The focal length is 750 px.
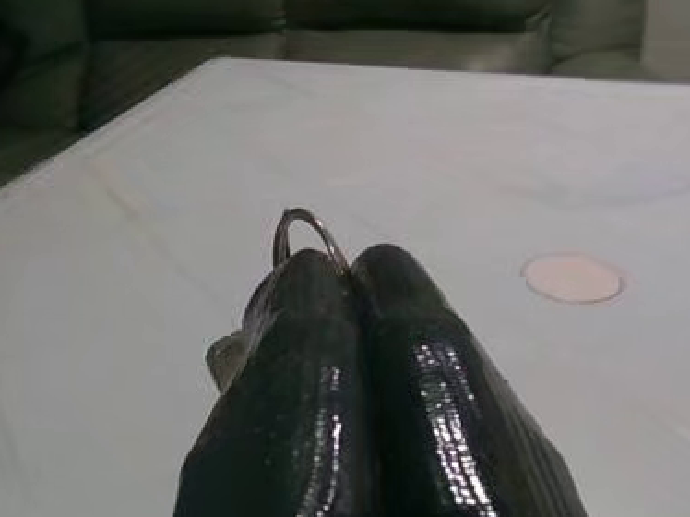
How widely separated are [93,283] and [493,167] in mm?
286

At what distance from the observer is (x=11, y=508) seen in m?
0.259

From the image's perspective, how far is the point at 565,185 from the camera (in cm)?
50.7

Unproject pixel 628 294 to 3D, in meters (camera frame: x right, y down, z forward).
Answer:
(0.137, 0.017, 0.383)

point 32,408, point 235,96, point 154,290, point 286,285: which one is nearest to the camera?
point 286,285

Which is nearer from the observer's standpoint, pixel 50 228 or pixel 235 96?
pixel 50 228

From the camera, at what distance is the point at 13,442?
0.949ft

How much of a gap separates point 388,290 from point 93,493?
219 millimetres

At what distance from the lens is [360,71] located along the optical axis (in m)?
0.846

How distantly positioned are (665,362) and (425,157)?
0.266 meters

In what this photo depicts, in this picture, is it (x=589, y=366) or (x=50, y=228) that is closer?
(x=589, y=366)

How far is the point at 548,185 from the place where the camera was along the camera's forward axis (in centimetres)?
50.7

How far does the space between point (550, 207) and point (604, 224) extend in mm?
34

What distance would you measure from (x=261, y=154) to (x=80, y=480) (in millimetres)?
346

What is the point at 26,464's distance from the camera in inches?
10.94

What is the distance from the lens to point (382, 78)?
2.719ft

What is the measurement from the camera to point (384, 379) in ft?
0.230

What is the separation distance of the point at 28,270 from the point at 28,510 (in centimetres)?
18.4

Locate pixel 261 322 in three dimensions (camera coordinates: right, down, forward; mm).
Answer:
(-9, 7, 84)

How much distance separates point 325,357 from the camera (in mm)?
69

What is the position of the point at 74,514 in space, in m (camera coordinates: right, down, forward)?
(-0.093, 0.087, 0.257)

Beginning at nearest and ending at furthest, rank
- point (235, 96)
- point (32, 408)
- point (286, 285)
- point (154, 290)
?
point (286, 285) → point (32, 408) → point (154, 290) → point (235, 96)

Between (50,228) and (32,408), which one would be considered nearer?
(32,408)
